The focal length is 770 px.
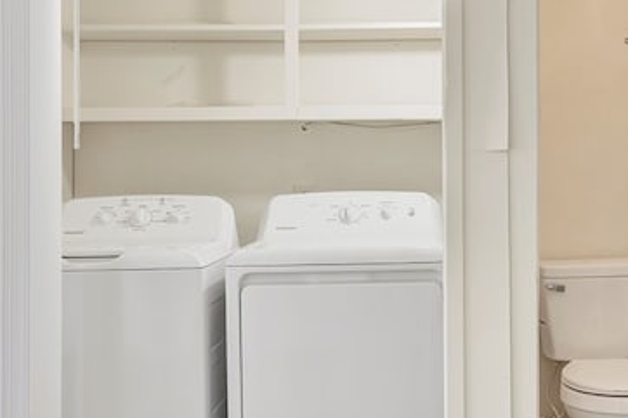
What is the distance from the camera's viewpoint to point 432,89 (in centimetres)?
281

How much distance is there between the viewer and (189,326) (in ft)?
7.07

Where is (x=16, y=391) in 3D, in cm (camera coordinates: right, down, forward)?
(-67, 41, 182)

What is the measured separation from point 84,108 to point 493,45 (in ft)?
5.34

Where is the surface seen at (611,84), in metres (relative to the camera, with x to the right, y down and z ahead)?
(1.17, -0.49, 2.94)

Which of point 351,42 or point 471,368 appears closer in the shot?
point 471,368

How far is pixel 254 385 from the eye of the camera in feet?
7.26

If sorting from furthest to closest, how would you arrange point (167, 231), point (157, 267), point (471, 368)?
1. point (167, 231)
2. point (157, 267)
3. point (471, 368)

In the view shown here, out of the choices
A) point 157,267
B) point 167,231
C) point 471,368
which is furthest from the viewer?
point 167,231

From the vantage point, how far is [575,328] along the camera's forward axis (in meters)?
2.78

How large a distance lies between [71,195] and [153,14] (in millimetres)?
744

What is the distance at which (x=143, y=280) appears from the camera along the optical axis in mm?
2158

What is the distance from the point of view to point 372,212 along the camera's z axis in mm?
2621

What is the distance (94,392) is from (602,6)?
2290mm

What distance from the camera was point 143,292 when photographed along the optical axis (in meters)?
2.16

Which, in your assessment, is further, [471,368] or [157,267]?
[157,267]

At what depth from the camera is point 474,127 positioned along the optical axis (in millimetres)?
1772

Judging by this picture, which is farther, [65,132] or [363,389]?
[65,132]

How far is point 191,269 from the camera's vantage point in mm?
2153

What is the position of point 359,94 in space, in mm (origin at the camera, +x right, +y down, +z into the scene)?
(173, -429, 2864)

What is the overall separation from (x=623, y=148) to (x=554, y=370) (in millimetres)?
920

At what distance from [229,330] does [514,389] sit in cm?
83

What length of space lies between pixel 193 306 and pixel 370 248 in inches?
20.3
